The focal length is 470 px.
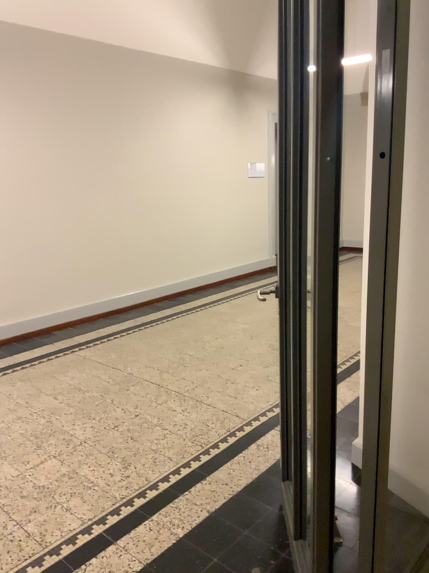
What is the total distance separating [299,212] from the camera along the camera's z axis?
1846 millimetres

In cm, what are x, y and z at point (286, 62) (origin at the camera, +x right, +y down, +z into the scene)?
(24, -72, 158)

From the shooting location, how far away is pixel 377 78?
3.61 ft

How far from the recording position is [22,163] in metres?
4.62

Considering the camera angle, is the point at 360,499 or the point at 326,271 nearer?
the point at 326,271

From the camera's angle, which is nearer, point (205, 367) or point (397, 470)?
point (397, 470)

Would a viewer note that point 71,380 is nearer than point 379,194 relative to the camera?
No

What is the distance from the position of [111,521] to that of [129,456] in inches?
20.5

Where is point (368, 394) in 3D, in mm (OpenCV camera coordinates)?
(413, 302, 1265)

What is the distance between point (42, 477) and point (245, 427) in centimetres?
121

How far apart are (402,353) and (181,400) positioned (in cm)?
233

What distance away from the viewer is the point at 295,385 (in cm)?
211

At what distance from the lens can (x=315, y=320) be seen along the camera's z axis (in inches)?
50.0

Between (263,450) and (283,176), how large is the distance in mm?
1587

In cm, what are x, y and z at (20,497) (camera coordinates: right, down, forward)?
(-96, 107, 236)

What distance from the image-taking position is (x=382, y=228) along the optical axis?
1126 millimetres

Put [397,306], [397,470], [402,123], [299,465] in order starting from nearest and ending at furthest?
[402,123] → [397,306] → [397,470] → [299,465]

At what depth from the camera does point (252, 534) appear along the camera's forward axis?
6.65ft

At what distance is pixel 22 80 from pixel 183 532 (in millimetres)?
4323

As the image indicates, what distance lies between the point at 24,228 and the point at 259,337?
2552mm

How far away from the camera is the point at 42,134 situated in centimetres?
478

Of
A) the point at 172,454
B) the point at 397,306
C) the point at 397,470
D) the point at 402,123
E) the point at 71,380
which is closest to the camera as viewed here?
the point at 402,123

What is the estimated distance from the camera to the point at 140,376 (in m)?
3.80
